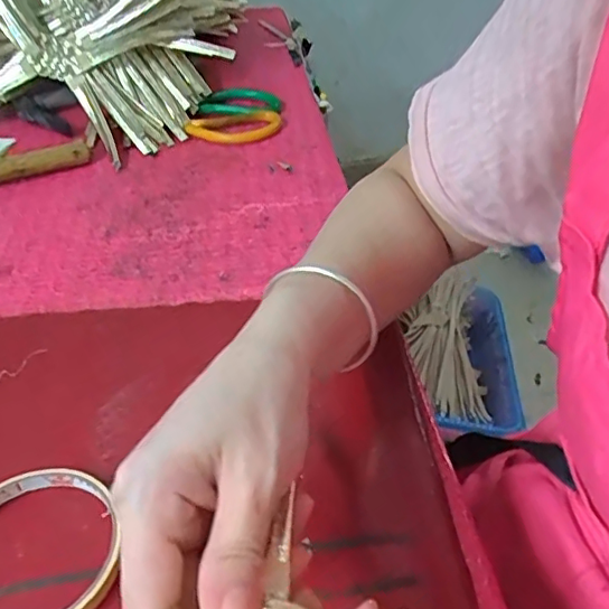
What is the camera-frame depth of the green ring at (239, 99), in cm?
67.1
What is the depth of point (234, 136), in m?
0.632
